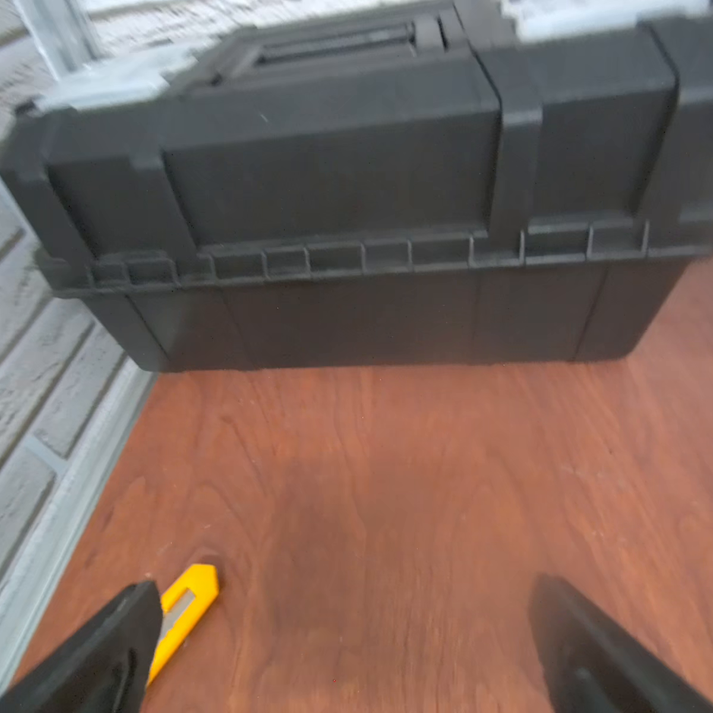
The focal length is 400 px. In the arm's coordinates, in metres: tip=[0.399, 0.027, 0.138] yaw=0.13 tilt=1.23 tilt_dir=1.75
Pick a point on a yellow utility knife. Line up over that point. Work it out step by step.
Yellow utility knife: at (182, 611)
Going straight down, the gripper lands at: (391, 687)
Error right in the picture ≈ -0.114 m
Error up in the picture ≈ 0.034 m
Picture right, in the arm's axes = (cos(yaw), sin(yaw)) = (cos(0.13), sin(0.13)) = (0.992, 0.130)
Picture up, in the arm's axes = (-sin(yaw), cos(yaw)) = (-0.130, 0.992)
Move = error right × picture right + error up × picture up = -0.114 × (0.992, 0.130) + 0.034 × (-0.130, 0.992) = (-0.118, 0.019) m
Goal = tip + move = (0.399, 0.027) + (-0.118, 0.019) = (0.281, 0.046) m
Length of the move = √((-0.118)² + 0.019²) = 0.120 m
Lined up to begin with (within 0.02 m)? 0.120 ≥ 0.02, so no
